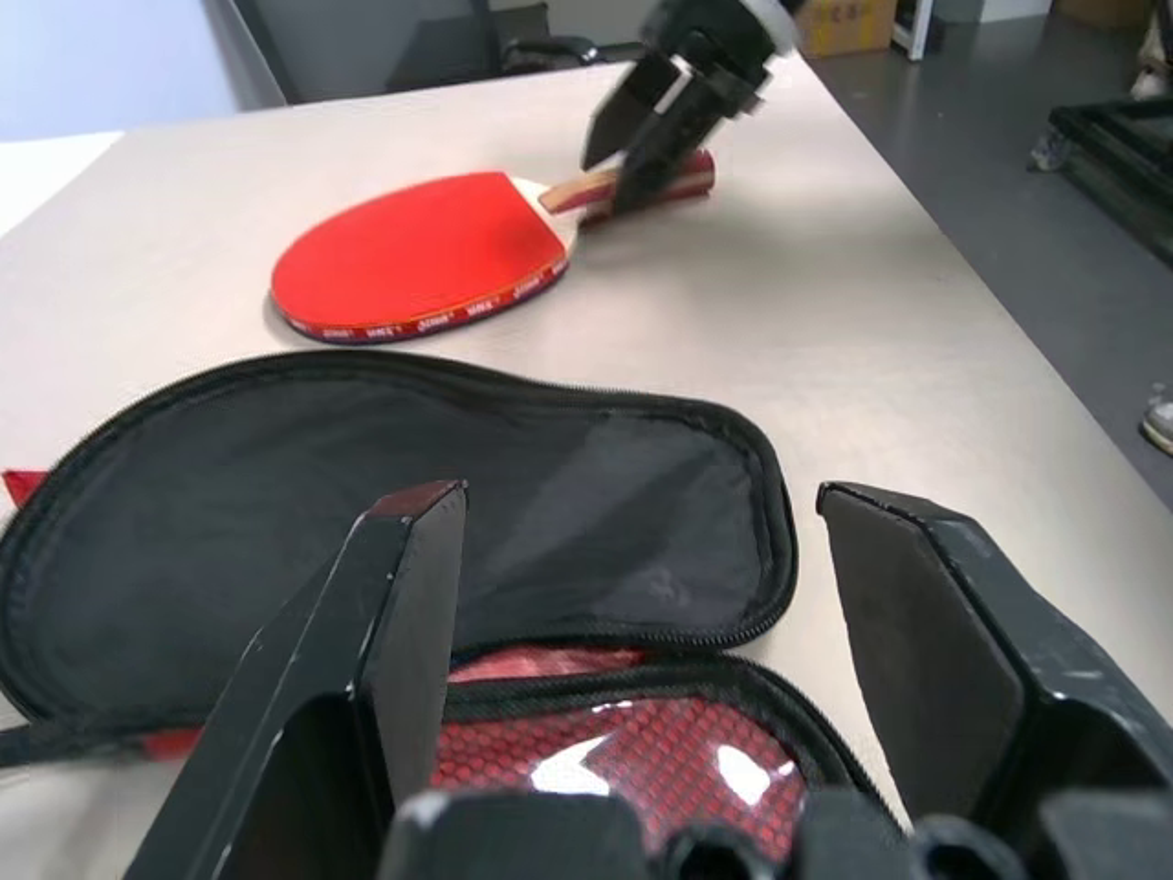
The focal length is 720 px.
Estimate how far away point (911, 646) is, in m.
0.077
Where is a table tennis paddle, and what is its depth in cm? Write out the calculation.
Location: (437, 255)
Edges: (276, 301), (607, 206)
Size in pixels = sqrt((607 - 276)**2 + (301 - 206)**2) = 344 px
True size ~ 18.1 cm
Depth = focal length * true size / size in pixels = 720 * 18.1 / 344 = 37.9 cm
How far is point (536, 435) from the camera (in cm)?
26.5
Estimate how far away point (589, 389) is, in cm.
27.7
